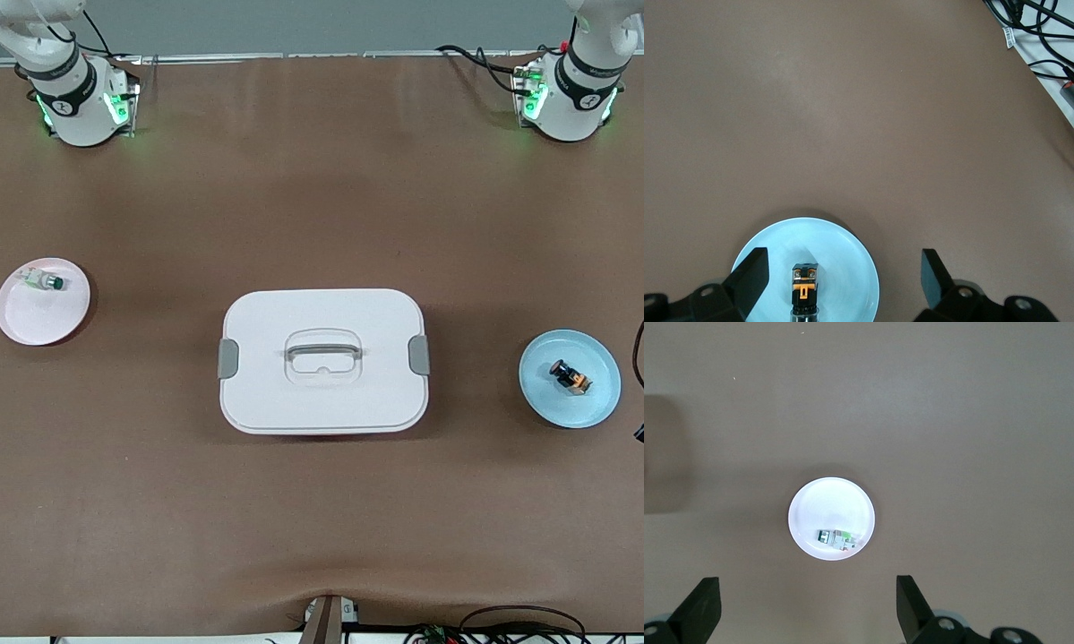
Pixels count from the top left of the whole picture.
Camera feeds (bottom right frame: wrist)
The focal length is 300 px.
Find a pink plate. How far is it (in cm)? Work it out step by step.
Pixel: (811, 510)
Edge pixels: (788, 519), (874, 519)
Span in pixels = 874 - 788 = 86 px
Physical span ≈ 18.6 cm
Depth = focal length * physical span / span in pixels = 300 * 18.6 / 86 = 64.9 cm
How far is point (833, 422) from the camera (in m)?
0.63
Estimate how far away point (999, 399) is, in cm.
60.9
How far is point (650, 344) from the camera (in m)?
0.61
